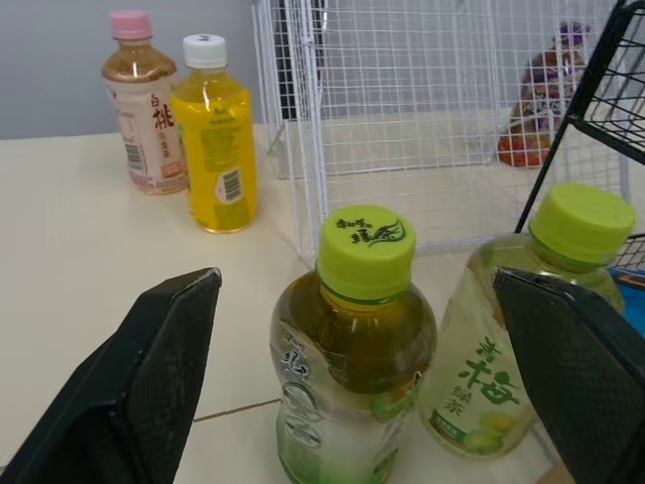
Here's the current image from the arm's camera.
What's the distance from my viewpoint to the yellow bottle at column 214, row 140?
0.303 m
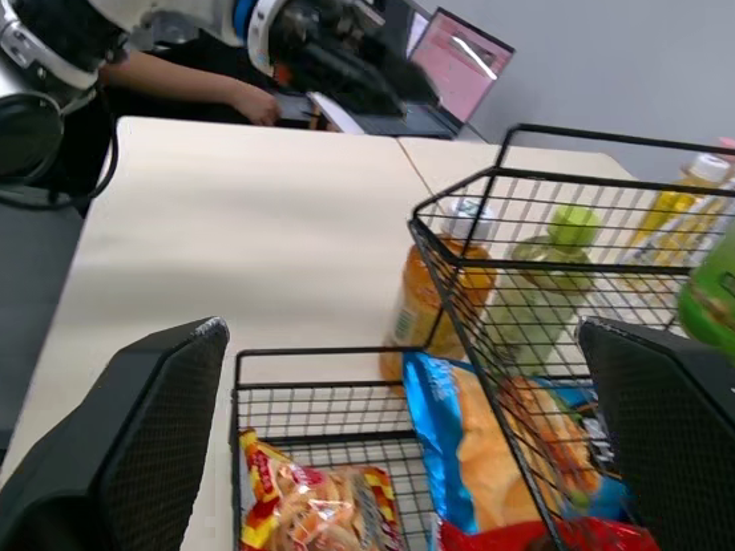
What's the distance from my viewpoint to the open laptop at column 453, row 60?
1.207 m
